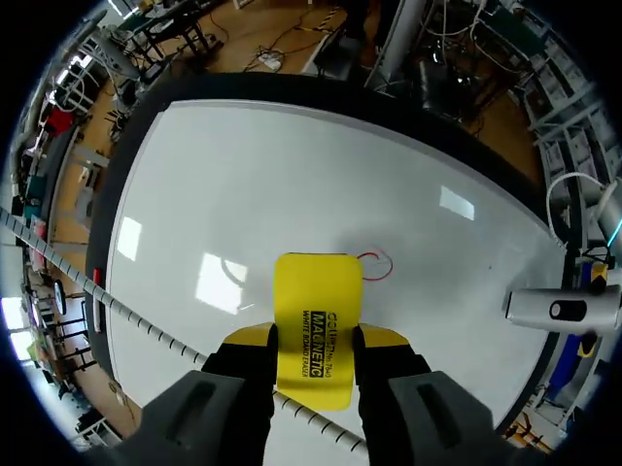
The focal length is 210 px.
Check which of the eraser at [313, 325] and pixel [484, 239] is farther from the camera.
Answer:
pixel [484, 239]
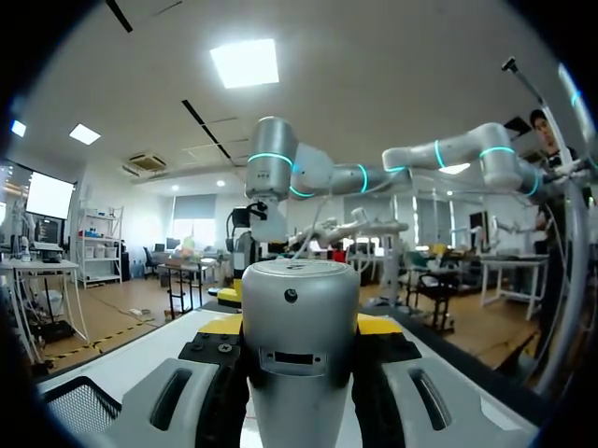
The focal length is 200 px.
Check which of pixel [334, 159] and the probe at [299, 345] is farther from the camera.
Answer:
pixel [334, 159]
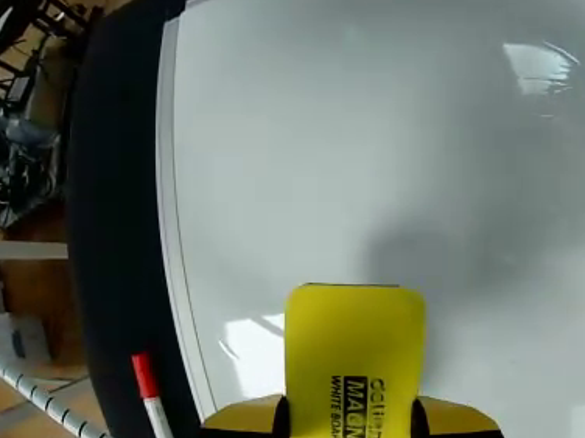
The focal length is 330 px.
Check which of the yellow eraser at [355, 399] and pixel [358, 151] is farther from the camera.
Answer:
pixel [358, 151]
